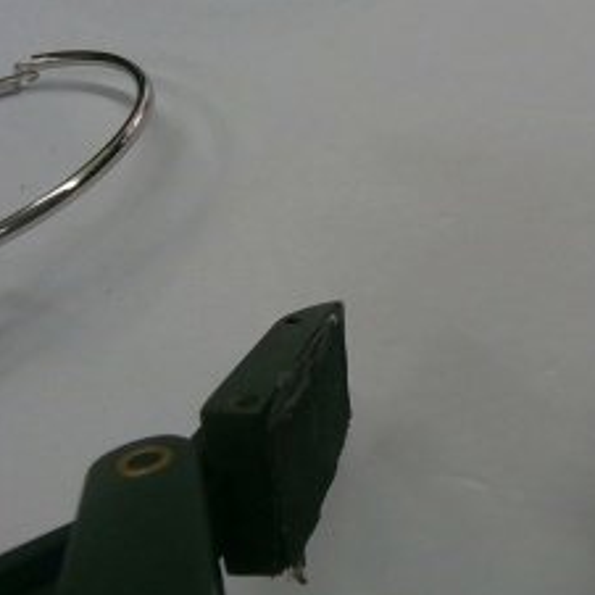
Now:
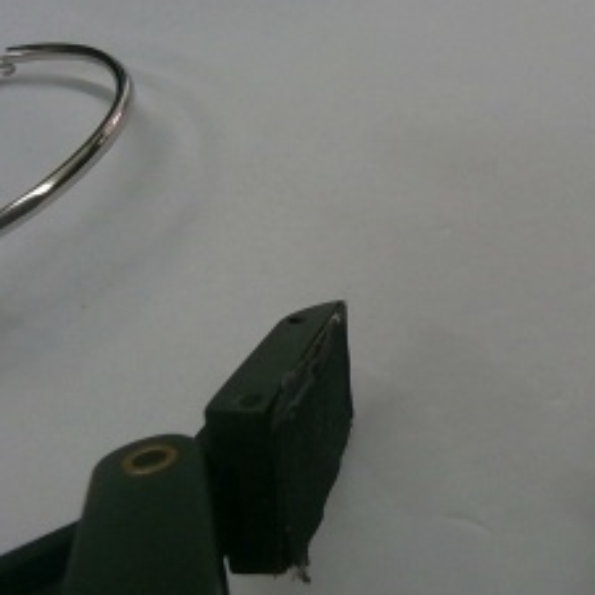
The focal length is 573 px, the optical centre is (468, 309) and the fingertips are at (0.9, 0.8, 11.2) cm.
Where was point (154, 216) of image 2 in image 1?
[173, 210]
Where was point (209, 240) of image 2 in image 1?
[224, 231]
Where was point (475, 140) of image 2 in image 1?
[471, 140]
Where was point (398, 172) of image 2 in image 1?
[399, 169]
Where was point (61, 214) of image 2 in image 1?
[88, 207]
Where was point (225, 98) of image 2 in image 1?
[237, 101]
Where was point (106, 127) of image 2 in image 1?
[128, 128]
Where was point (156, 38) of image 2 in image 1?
[172, 44]
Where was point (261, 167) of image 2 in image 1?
[272, 163]
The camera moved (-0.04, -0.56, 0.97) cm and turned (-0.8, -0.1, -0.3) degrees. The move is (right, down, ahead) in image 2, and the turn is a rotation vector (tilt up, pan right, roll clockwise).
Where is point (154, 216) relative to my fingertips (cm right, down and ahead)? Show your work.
In image 1: (173, 210)
Lens distortion: small
With the camera's turn undone = (173, 210) rotated by (0.8, 0.1, 0.3) degrees = (174, 200)
Disparity in x = 174 − 154 = 20 px
Pixels from centre = 174 − 468 = -294 px
Depth = (focal length × move right − pixels from centre × move ahead) / disparity = (573 × (-0.04) − (-294) × 0.97) / 20 = (-22.92 − (-285.18)) / 20 = 262.26 / 20 = 13.1 cm
Right of the camera = (x − centre x) × depth / focal length = (154 − 468) × 13.1 / 573 = -7.2 cm
Down from the camera = (y − centre y) × depth / focal length = (216 − 309) × 13.1 / 573 = -2.1 cm
From the fingertips = (right, down, depth) − fingertips = (-7.2, -2.1, 13.1) − (0.9, 0.8, 11.2) = (-8.1, -2.9, 1.9) cm
If I closed now, would that point be between the fingertips? no
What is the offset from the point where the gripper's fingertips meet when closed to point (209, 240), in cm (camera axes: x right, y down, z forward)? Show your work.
In image 1: (224, 231)
Lens distortion: small
With the camera's turn undone = (224, 231) rotated by (0.8, 0.1, 0.3) degrees = (225, 222)
Disparity in y = 222 − 240 = -18 px
Pixels from centre = 222 − 309 = -87 px
Depth = (focal length × move down − pixels from centre × move ahead) / disparity = (573 × (-0.56) − (-87) × 0.97) / (-18) = (-320.88 − (-84.39)) / (-18) = -236.49 / (-18) = 13.1 cm
Right of the camera = (x − centre x) × depth / focal length = (209 − 468) × 13.1 / 573 = -5.9 cm
Down from the camera = (y − centre y) × depth / focal length = (240 − 309) × 13.1 / 573 = -1.6 cm
From the fingertips = (right, down, depth) − fingertips = (-5.9, -1.6, 13.1) − (0.9, 0.8, 11.2) = (-6.8, -2.4, 1.9) cm
If I closed now, would that point be between the fingertips? no
